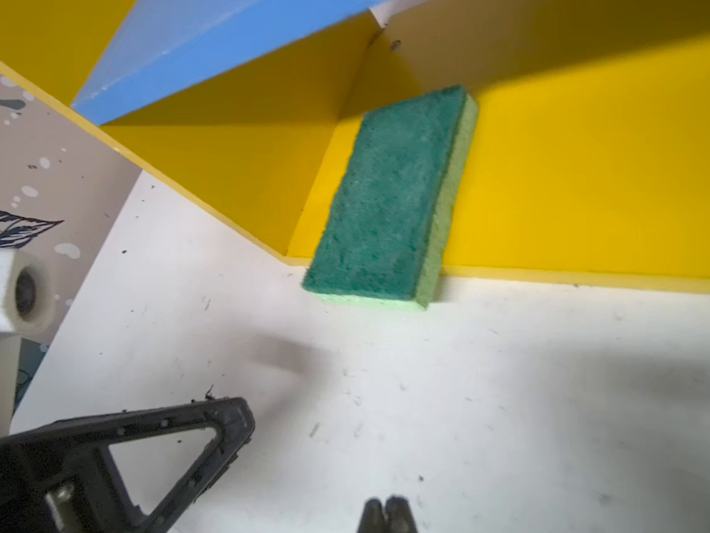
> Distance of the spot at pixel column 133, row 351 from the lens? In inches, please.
14.9
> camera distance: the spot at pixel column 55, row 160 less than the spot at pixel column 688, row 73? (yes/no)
no
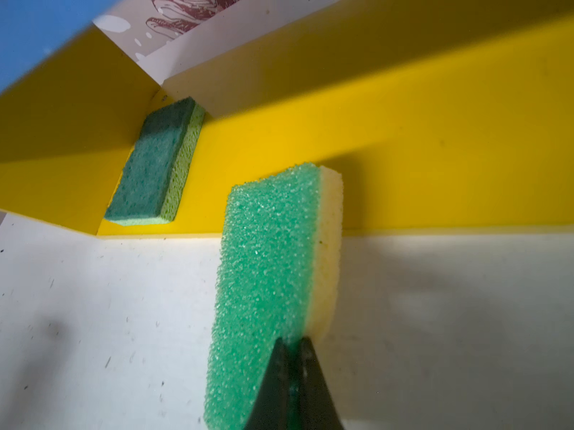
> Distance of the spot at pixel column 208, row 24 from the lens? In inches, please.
13.9
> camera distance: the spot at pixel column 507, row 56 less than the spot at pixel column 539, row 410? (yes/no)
no
